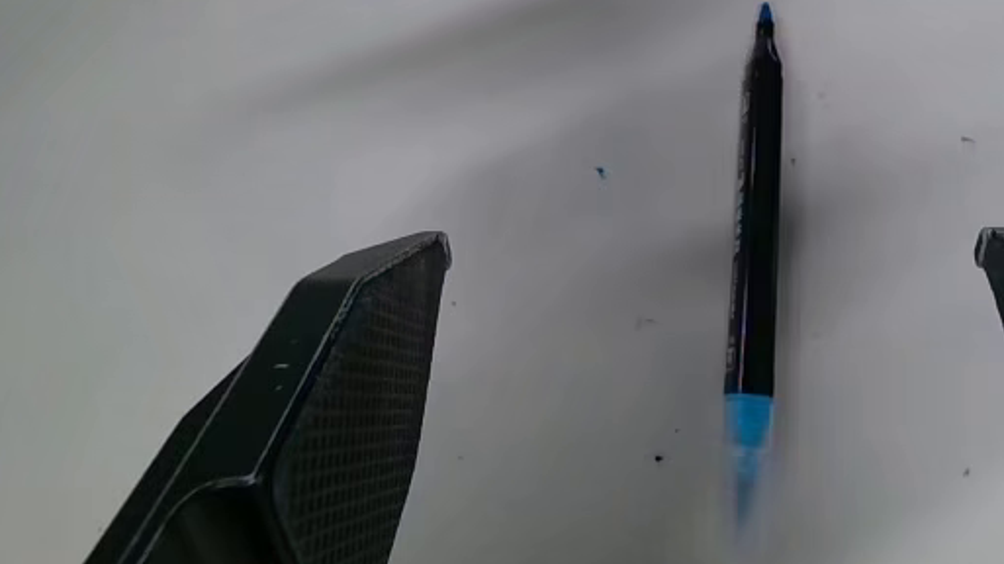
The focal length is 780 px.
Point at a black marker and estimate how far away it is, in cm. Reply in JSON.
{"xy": [754, 288], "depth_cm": 17.5}
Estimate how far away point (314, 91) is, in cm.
19.1
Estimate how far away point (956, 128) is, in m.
0.214
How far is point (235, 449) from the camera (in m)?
0.059
